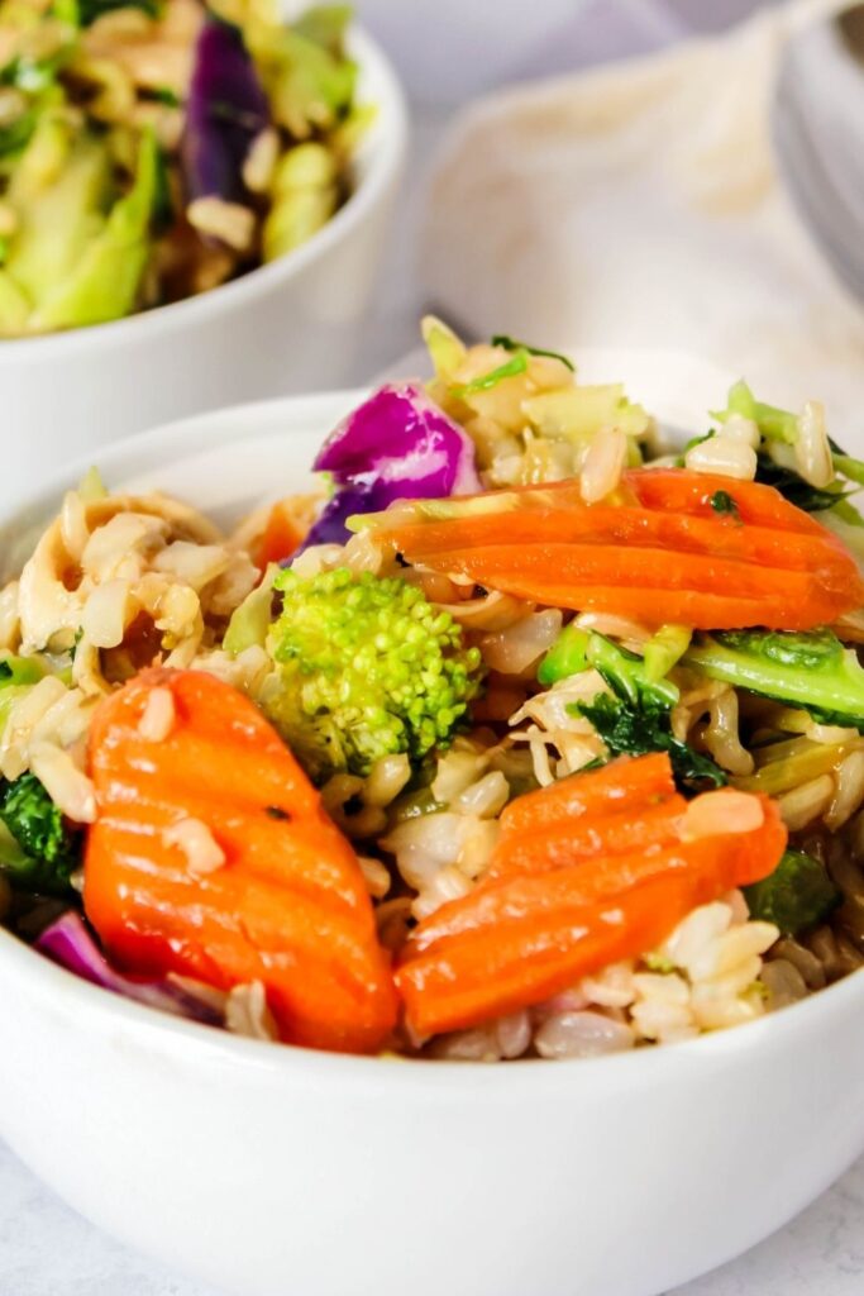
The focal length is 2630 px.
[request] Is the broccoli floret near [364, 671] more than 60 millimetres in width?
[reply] No
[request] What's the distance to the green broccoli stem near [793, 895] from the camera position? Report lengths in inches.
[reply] Roughly 12 inches.
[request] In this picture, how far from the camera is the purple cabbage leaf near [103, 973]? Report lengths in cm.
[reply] I'd say 28 centimetres.
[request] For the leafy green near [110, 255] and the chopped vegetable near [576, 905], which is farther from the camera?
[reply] Probably the leafy green.
